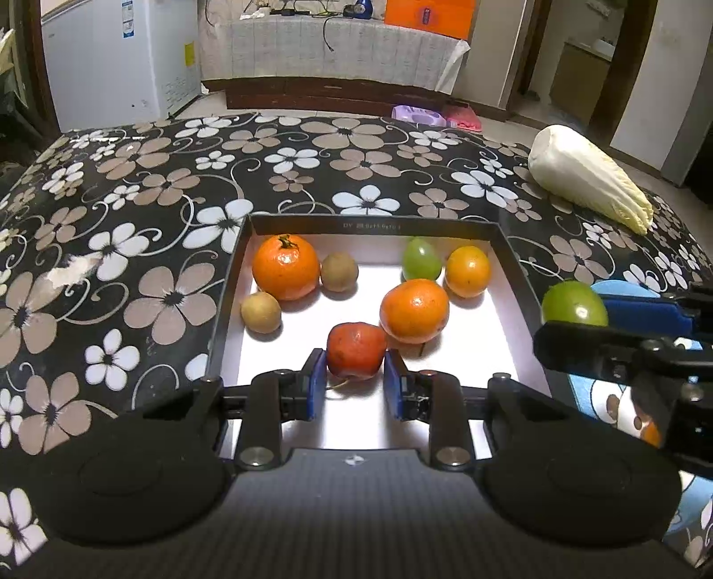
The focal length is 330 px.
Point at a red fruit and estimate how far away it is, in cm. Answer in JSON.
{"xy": [355, 351], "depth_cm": 14.8}
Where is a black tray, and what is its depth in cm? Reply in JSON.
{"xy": [513, 263], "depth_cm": 20.2}
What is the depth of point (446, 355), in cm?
19.5
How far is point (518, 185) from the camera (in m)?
0.360
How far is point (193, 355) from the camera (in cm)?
18.0
